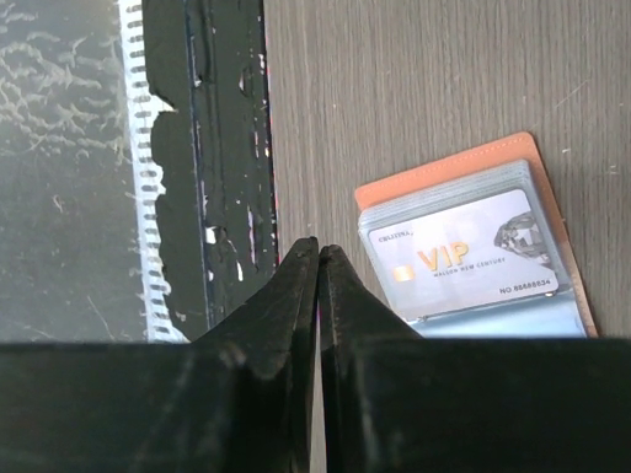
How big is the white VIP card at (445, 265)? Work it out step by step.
Real size ≈ 9.0 cm
Edge pixels: (383, 284), (548, 236)
Apparent size = √((548 − 383)² + (284 − 236)²) = 172 px
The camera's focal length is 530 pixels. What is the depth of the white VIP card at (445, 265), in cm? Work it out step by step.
Depth = focal length × real size / apparent size = 530 × 9.0 / 172 = 27.7 cm
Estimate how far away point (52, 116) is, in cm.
44.2
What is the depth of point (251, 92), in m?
0.347
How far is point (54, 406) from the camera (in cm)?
3.2
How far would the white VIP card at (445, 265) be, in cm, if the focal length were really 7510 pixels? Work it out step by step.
Depth = focal length × real size / apparent size = 7510 × 9.0 / 172 = 393.0 cm
